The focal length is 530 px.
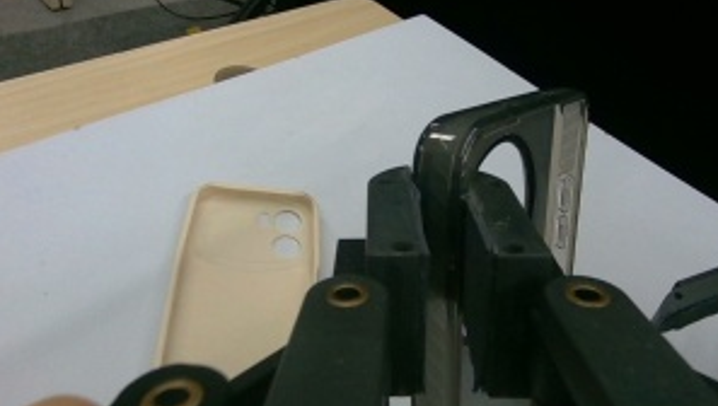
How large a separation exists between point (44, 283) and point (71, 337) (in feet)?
0.121

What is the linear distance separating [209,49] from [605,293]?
49.0 cm

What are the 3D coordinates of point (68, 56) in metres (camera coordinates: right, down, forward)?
(-0.773, -0.393, 1.427)

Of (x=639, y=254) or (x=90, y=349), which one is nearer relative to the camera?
(x=90, y=349)

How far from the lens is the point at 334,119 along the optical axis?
434mm

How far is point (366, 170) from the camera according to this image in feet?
1.315

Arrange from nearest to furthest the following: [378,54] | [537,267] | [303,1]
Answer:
1. [537,267]
2. [378,54]
3. [303,1]

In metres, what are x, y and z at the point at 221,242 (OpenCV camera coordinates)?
(-0.084, 0.024, 0.329)

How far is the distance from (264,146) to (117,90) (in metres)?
0.141

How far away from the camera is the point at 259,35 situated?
1.748ft

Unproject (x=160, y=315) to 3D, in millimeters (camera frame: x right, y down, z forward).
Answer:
(-106, 60, 291)

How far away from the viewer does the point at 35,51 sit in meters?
1.412

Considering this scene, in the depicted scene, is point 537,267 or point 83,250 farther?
point 83,250

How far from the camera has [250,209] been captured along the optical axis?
351 mm

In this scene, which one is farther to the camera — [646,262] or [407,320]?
[646,262]

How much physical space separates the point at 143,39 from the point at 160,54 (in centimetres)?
120.3

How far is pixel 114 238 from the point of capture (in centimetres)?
31.7

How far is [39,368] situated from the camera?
0.856 feet

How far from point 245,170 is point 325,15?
0.286m

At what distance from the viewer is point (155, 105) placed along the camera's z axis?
40.2 centimetres

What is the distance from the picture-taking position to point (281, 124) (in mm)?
416

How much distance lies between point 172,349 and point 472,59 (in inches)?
16.34

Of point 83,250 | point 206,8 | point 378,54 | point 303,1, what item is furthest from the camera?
point 206,8
